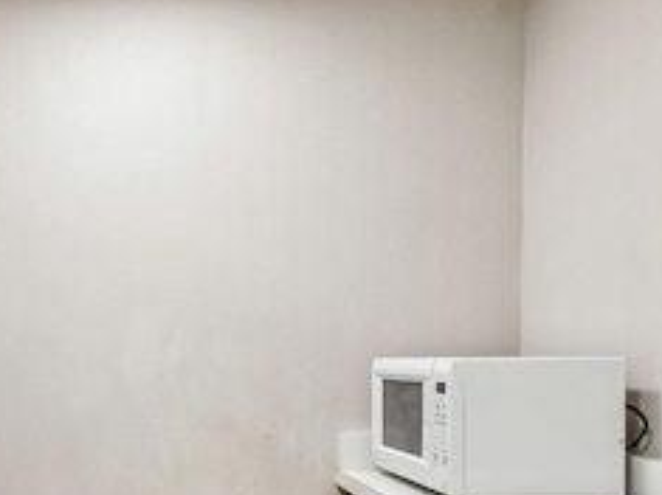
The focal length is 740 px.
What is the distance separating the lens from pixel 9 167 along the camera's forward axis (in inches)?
79.2

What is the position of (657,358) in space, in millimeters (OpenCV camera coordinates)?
(666, 252, 1816)

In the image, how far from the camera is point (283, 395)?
216 cm

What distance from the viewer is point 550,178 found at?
2.27m

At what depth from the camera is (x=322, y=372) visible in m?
2.19

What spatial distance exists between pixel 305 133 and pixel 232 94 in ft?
0.79

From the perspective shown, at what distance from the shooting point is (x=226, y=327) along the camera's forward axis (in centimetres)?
213

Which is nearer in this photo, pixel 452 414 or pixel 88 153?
pixel 452 414

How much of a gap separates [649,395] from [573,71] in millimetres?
863

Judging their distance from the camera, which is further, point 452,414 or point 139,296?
point 139,296

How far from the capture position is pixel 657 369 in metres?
1.81

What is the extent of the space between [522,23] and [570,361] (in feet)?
3.62

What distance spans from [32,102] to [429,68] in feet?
3.78

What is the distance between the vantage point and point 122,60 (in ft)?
6.96

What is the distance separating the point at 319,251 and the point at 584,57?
808 mm

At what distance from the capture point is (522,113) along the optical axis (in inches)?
95.0

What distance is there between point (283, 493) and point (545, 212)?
1067 mm

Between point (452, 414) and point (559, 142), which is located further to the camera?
point (559, 142)

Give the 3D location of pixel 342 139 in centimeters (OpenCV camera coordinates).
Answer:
(1, -31, 227)

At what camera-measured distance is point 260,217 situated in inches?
86.1

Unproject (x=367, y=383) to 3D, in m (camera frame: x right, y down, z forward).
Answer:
(0.09, 0.40, 2.22)
